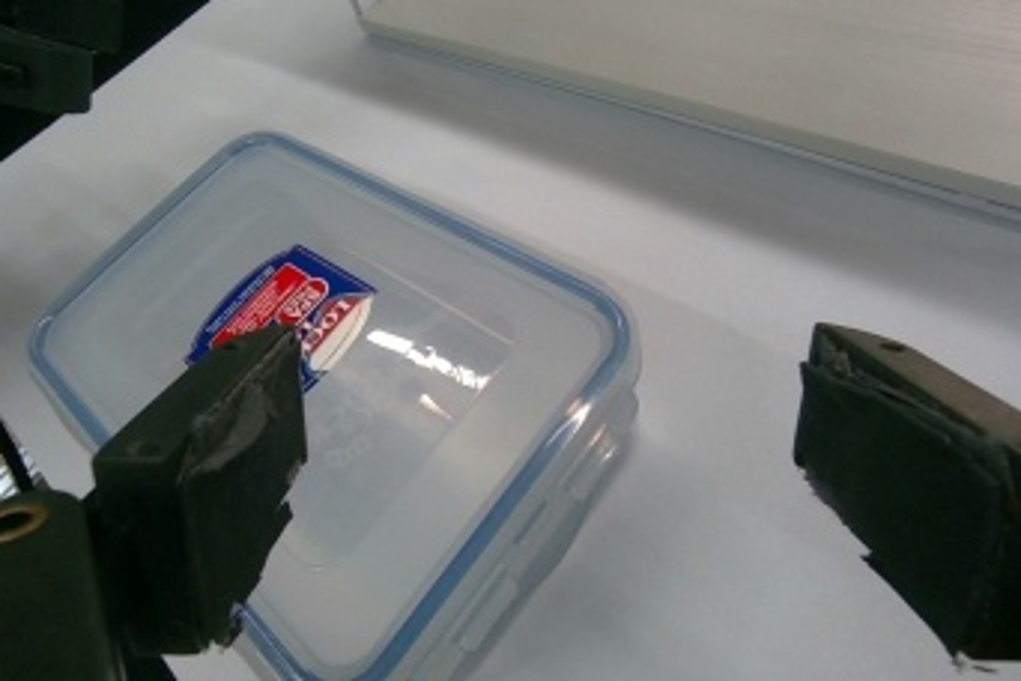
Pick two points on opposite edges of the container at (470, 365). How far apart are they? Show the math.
Real size ≈ 19.5 cm
Opposite edges: (174, 191), (532, 585)
Apparent size = √((532 − 174)² + (585 − 191)²) = 532 px
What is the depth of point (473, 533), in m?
0.149
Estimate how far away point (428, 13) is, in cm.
37.7
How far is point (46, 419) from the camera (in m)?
0.300
